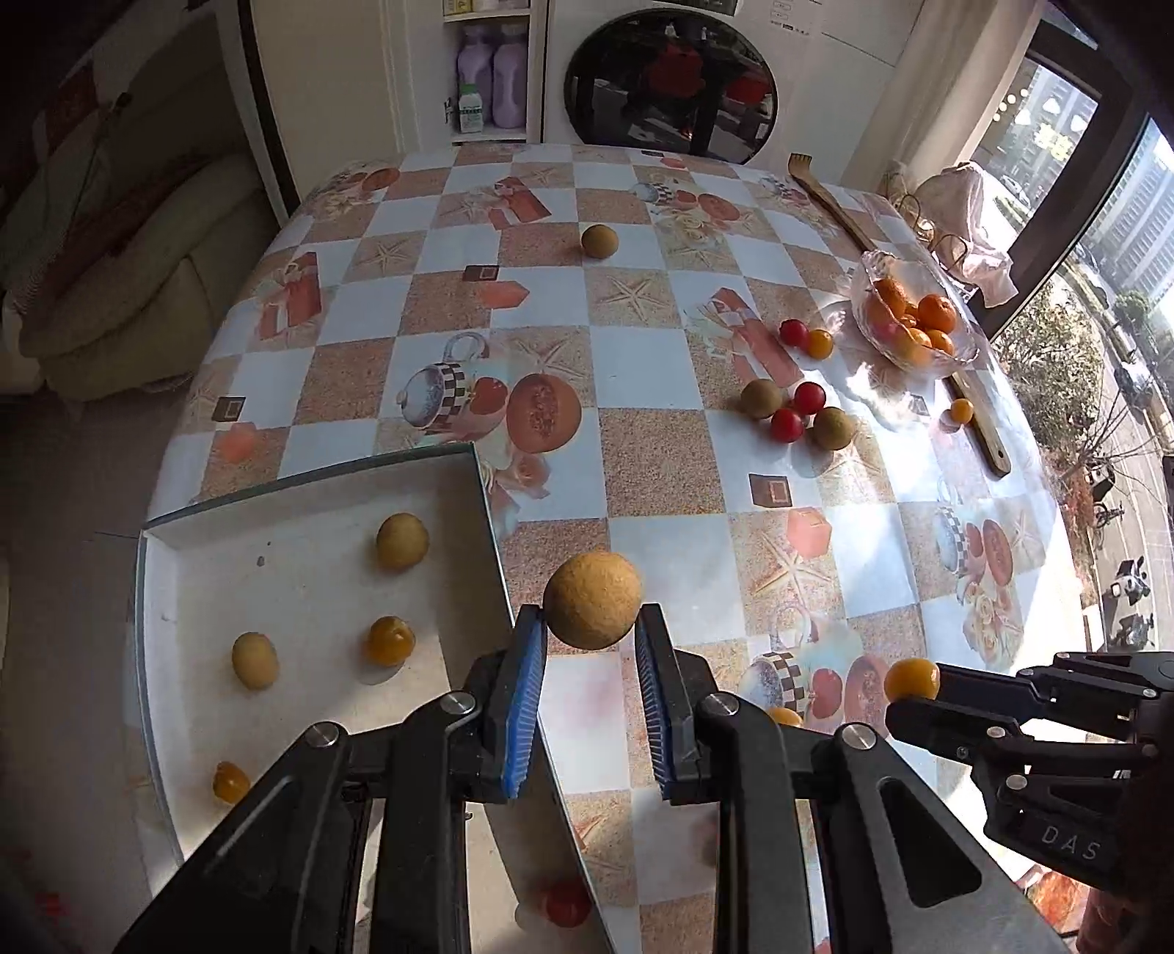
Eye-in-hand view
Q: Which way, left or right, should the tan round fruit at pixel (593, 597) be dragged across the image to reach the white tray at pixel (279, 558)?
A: left
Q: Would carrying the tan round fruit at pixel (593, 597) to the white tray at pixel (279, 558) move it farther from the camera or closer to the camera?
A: farther
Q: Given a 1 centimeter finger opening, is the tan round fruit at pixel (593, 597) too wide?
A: Yes.
